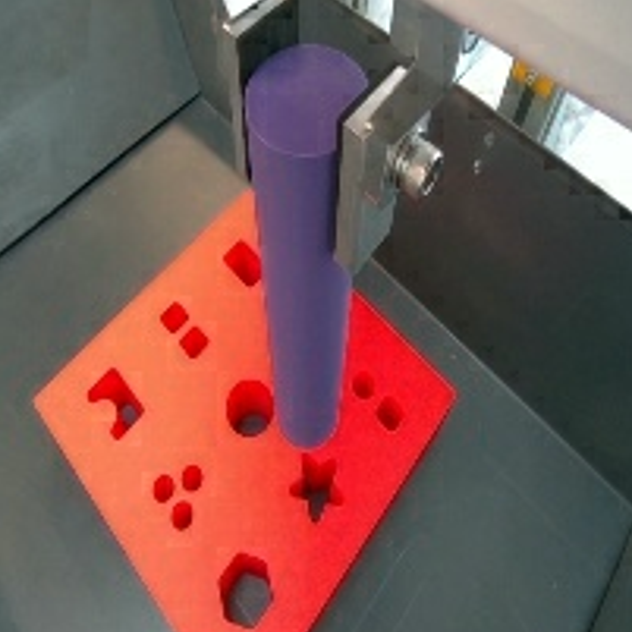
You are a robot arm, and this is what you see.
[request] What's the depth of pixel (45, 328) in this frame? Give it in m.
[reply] Its depth is about 0.425 meters.
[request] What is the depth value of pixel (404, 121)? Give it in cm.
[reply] 10.7 centimeters or so.
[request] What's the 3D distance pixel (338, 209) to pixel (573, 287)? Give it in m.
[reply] About 0.297 meters.
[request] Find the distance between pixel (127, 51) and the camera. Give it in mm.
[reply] I'd say 508 millimeters.
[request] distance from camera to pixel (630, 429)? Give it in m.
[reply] Maybe 0.377 meters.
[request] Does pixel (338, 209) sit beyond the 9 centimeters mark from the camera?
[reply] yes
